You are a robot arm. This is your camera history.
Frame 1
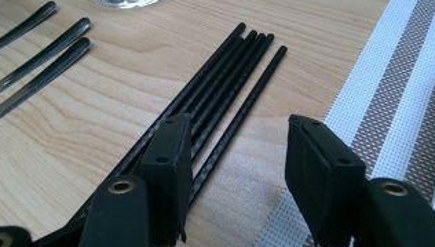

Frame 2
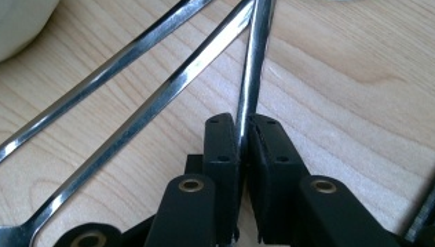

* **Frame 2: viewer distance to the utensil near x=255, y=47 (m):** 0.130
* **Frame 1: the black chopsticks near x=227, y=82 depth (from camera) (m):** 0.149
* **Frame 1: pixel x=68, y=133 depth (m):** 0.138
